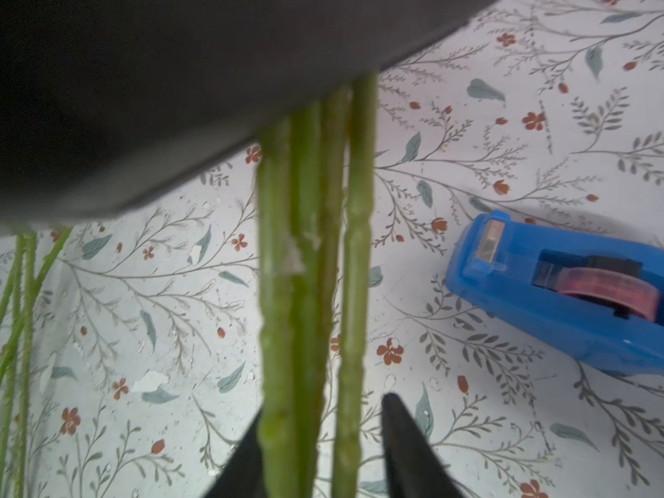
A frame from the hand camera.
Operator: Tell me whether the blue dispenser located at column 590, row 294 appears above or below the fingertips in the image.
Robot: Above
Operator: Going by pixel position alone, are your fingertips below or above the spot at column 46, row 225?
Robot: Below
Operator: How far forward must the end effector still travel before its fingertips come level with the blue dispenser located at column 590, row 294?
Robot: 2.1 inches
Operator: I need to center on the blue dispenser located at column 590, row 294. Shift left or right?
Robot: Right
